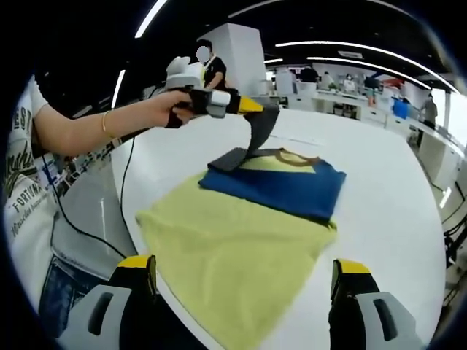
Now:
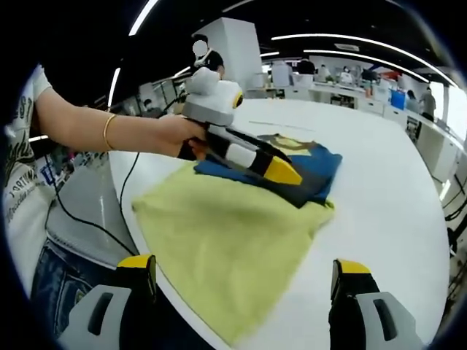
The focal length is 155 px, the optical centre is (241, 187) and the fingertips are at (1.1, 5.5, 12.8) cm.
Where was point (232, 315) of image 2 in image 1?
[238, 330]
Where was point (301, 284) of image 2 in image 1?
[305, 304]
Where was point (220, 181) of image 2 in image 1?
[225, 197]
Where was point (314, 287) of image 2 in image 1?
[317, 307]
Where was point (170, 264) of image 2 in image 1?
[177, 281]
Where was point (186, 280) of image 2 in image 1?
[193, 298]
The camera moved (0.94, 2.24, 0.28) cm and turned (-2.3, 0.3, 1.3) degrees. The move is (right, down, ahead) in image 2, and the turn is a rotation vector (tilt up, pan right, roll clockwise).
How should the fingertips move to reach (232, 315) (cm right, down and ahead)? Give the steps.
In image 1: (238, 330)
Lens distortion: too large to triangulate
Depth by eye: about 12.7 cm
Right of the camera: about -1.0 cm
Down from the camera: about 14.0 cm
From the fingertips = (right, down, depth) - fingertips = (-1.0, 14.0, 12.7) - (1.1, 5.5, 12.8) = (-2.1, 8.5, -0.1) cm
Would closing now pinch that exact spot? no
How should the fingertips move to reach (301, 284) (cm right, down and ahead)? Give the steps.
In image 1: (305, 304)
Lens distortion: too large to triangulate
Depth by eye: about 14.3 cm
Right of the camera: about 6.9 cm
Down from the camera: about 11.2 cm
From the fingertips = (right, down, depth) - fingertips = (6.9, 11.2, 14.3) - (1.1, 5.5, 12.8) = (5.8, 5.7, 1.5) cm
Would closing now pinch that exact spot? no
